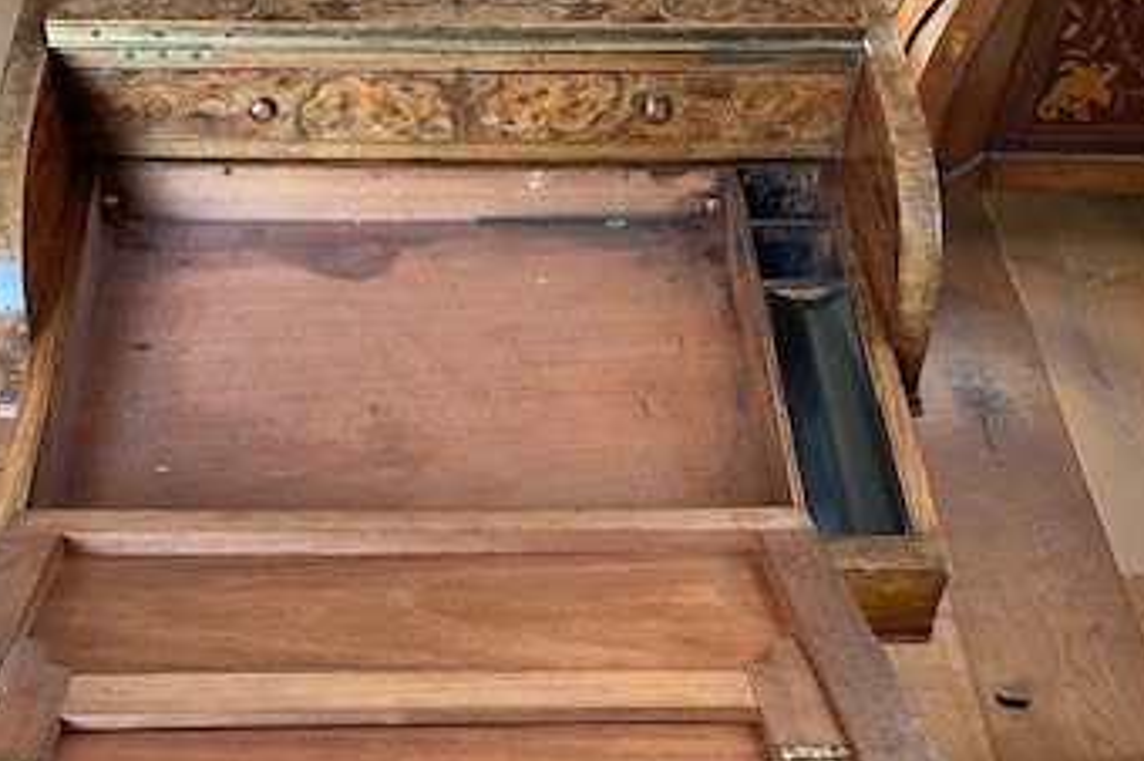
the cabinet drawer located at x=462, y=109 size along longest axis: 0.5 metres
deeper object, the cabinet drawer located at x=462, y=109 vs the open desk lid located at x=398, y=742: the cabinet drawer
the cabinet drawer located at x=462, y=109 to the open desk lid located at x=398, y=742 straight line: 0.6 metres
